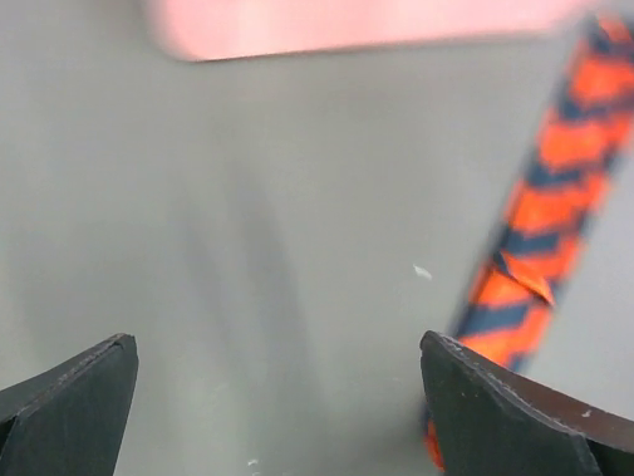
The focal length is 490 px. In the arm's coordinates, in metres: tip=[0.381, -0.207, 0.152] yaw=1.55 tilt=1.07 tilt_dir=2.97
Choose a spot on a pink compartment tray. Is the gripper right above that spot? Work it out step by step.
Pink compartment tray: pixel (205, 23)
Spot straight below the gripper: (217, 357)
Error right in the picture ≈ -0.017 m
Error up in the picture ≈ 0.170 m
Picture right, in the arm's axes = (cos(yaw), sin(yaw)) = (cos(1.55), sin(1.55)) = (0.021, 1.000)
Picture up, in the arm's axes = (-sin(yaw), cos(yaw)) = (-1.000, 0.021)
Move = error right × picture right + error up × picture up = -0.017 × (0.021, 1.000) + 0.170 × (-1.000, 0.021) = (-0.170, -0.013) m
Goal = tip + move = (0.381, -0.207) + (-0.170, -0.013) = (0.211, -0.220) m
Length of the move = √((-0.170)² + (-0.013)²) = 0.170 m
Lined up (within 0.02 m)? 0.170 ≥ 0.02, so no
